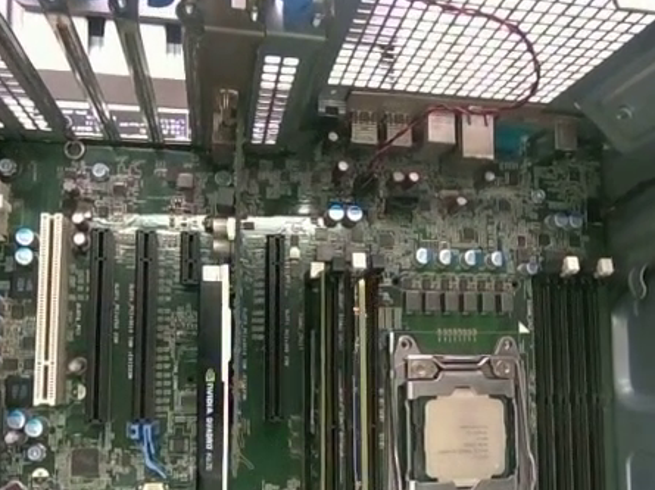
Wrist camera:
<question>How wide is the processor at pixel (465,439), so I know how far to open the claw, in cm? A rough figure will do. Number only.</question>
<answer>4</answer>
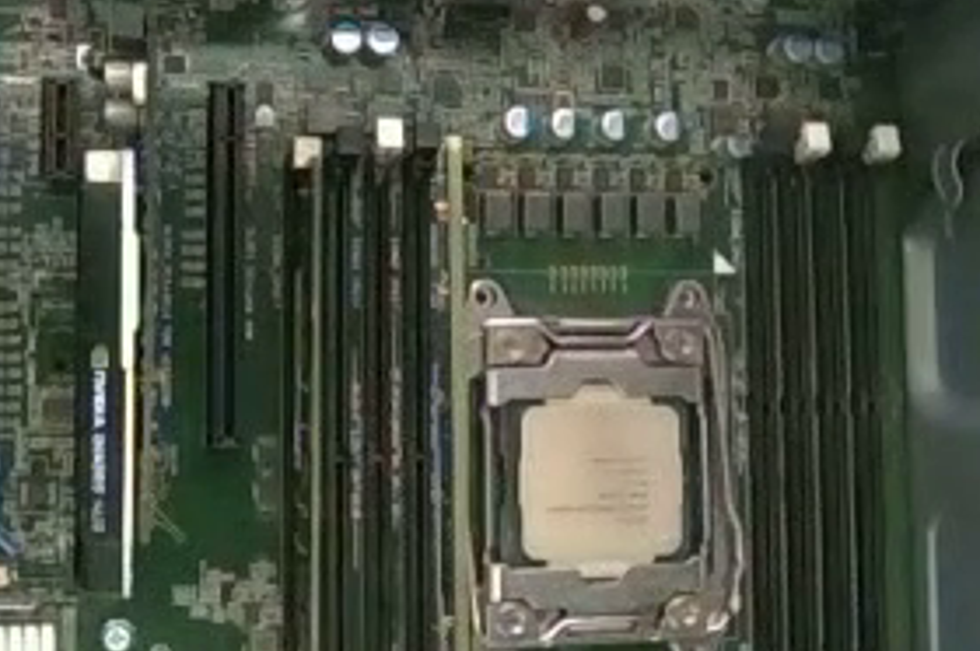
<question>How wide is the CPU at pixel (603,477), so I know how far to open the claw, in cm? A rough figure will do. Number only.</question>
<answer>4</answer>
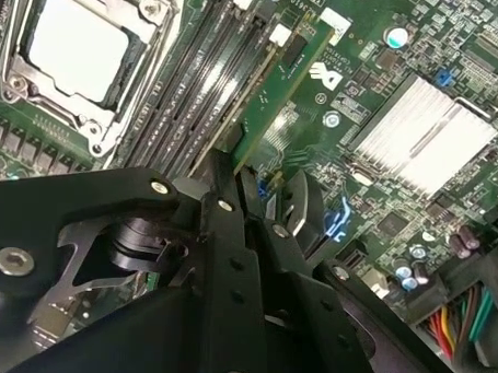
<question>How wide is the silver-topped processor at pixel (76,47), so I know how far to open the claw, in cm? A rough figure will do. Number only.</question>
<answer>4</answer>
